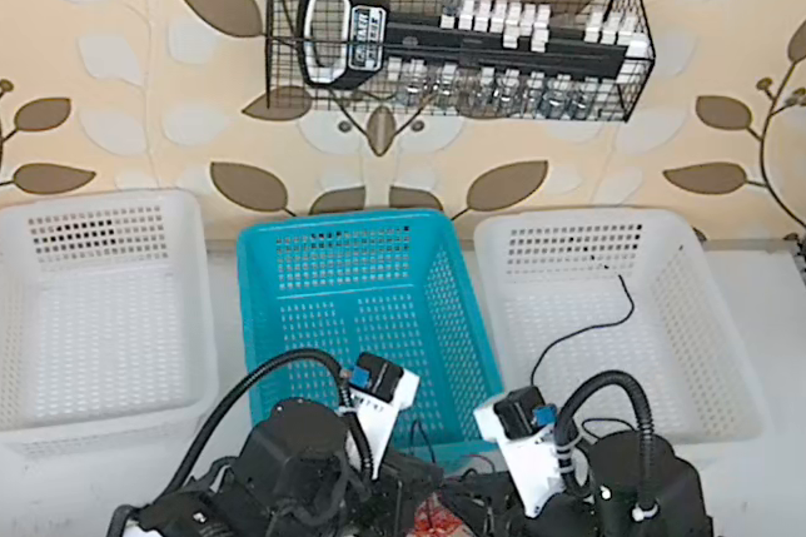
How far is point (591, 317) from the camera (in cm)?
115.1
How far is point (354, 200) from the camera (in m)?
1.21
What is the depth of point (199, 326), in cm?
102.1
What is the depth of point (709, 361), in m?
1.03
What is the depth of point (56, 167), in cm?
117.2
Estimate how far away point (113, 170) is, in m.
1.17
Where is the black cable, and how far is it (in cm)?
(618, 322), 112.3 cm
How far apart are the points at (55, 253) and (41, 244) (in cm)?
2.0
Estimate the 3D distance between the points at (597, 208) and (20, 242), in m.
0.74
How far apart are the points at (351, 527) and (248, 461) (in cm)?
11.9
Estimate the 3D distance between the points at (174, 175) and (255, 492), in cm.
65.6
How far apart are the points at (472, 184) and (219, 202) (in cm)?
32.8
